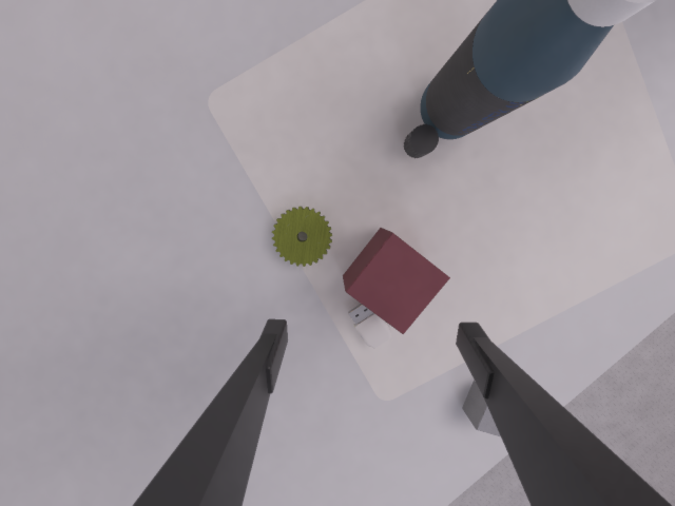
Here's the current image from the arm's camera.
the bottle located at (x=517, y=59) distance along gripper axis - 2.3 centimetres
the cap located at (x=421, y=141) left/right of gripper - Right
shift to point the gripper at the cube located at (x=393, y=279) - 1.9 centimetres to the right / 0.2 centimetres up
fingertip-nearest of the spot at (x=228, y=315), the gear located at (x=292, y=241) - The gear located at (x=292, y=241)
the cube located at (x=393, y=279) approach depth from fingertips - 5.8 centimetres
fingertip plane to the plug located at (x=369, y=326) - 8.9 centimetres
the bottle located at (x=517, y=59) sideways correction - 6.0 centimetres to the right
